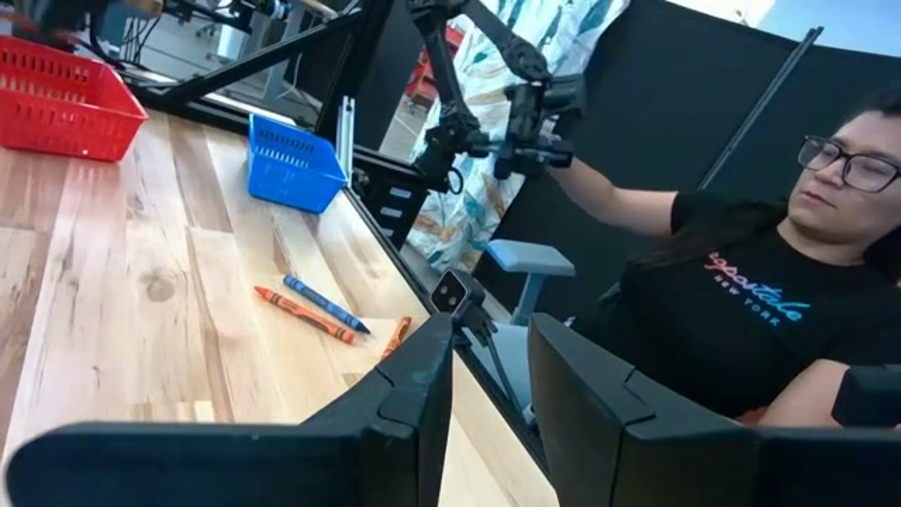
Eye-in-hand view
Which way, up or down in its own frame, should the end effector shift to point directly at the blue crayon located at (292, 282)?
down
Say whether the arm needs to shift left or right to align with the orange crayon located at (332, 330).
left
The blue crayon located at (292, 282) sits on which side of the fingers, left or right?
left
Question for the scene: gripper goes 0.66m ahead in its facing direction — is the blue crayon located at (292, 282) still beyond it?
no
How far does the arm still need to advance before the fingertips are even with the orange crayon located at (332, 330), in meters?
0.248
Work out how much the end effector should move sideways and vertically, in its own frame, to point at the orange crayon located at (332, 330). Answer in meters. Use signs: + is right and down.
-0.114, 0.136
